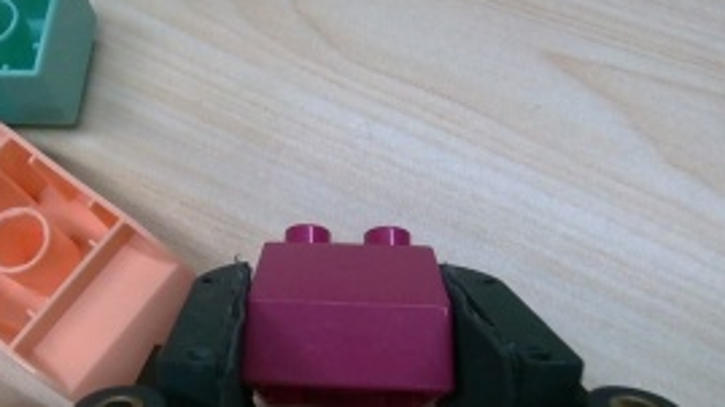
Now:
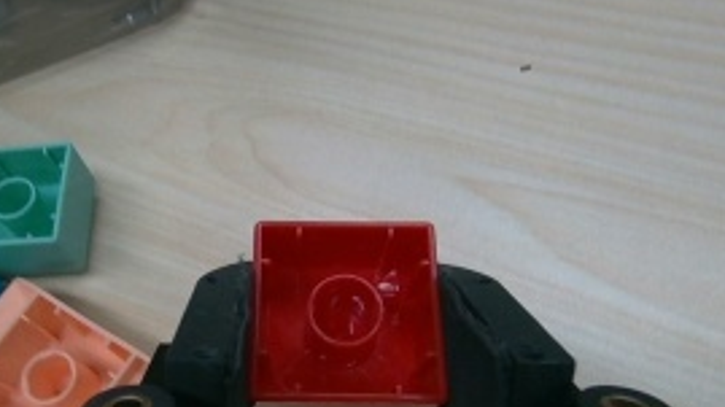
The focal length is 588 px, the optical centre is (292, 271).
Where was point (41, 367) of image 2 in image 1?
[8, 228]
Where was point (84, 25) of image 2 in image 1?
out of view
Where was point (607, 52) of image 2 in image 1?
out of view
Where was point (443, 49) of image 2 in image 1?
out of view
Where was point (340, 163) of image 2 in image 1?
[400, 22]
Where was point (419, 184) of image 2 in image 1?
[496, 56]
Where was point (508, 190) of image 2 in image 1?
[608, 72]
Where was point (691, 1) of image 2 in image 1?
out of view
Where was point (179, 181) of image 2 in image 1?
[199, 30]
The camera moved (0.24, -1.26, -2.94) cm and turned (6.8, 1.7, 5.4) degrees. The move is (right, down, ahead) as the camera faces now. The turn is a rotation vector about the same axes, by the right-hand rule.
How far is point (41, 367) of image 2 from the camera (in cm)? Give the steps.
Same point in image 1: (8, 228)
Lens distortion: small
With the camera's turn undone = (8, 228) rotated by (-6.8, -1.7, -5.4) degrees = (-14, 326)
Disparity in x = -14 - 41 = -55 px
Pixels from centre = -14 - 292 = -306 px
Depth = (focal length * move right - pixels from centre * move ahead) / disparity = (588 * 0.24 - (-306) * (-2.94)) / (-55) = (141.12 - 899.64) / (-55) = -758.52 / (-55) = 13.8 cm
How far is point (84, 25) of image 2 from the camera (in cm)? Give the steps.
Same point in image 1: out of view, so can't triangulate
Estimated depth: about 21.3 cm
